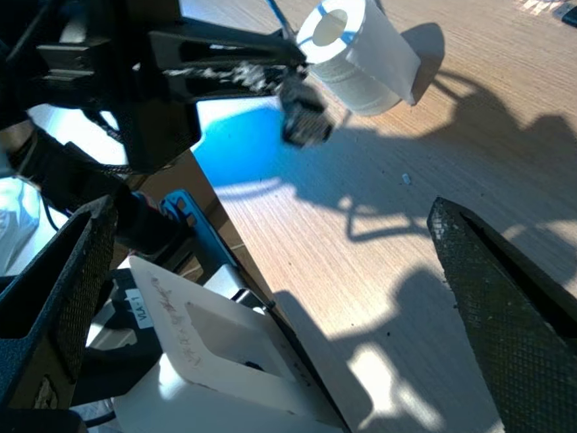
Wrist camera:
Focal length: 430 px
lens-to-white paper roll seen at (356,50) distance ... 372 millimetres
further back: point (192,373) or point (334,414) ... point (334,414)
measured distance the white paper roll seen at (356,50) to point (127,134) ... 234 millimetres
depth of point (201,222) ... 666 millimetres
camera-to-point (261,237) distance ... 499 millimetres
sensor-to-point (201,382) distance ... 280 millimetres
point (439,120) z-depth ... 412 millimetres
